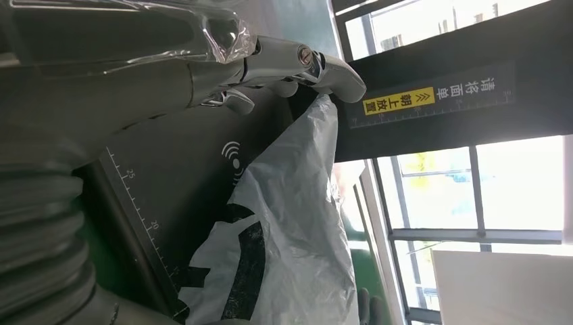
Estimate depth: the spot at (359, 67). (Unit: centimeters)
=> 39.0 centimeters
